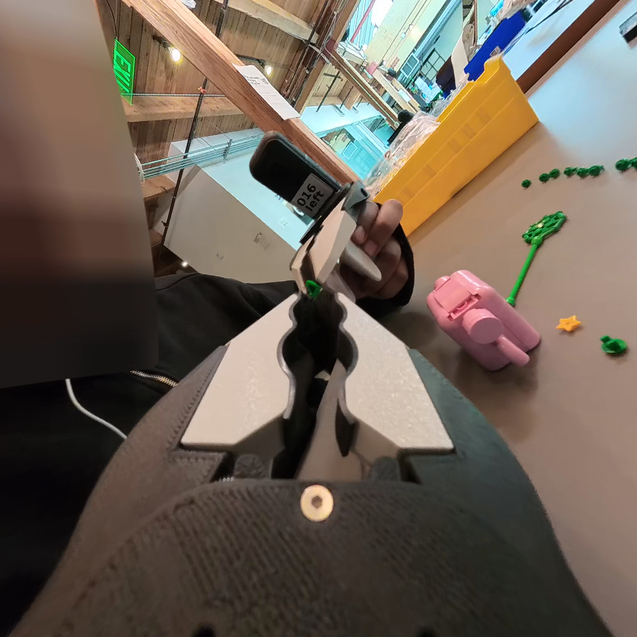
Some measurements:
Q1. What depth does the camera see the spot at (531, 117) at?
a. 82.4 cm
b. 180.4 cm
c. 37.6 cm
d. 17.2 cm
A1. c

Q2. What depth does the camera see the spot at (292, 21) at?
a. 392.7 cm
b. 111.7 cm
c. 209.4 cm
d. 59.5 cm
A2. a

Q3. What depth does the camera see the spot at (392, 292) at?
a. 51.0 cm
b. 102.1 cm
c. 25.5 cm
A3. c

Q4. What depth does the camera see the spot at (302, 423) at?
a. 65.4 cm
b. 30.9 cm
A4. b

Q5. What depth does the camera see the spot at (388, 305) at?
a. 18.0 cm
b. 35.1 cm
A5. b

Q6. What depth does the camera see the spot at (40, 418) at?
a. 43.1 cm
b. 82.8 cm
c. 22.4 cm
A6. c

